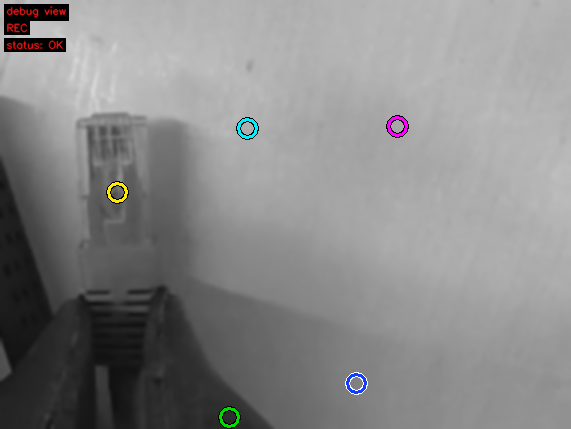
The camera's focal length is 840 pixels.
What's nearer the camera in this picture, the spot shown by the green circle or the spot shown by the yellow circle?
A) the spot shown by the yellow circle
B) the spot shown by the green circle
B) the spot shown by the green circle
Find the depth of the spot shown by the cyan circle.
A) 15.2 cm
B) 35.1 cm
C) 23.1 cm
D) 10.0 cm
A) 15.2 cm
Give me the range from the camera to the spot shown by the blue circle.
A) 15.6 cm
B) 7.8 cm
A) 15.6 cm
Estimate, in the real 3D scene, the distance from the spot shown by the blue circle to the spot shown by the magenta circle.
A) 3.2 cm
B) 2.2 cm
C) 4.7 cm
C) 4.7 cm
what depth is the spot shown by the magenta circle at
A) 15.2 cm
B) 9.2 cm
A) 15.2 cm
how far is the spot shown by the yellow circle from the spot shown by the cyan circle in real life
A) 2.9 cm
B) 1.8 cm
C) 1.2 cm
A) 2.9 cm
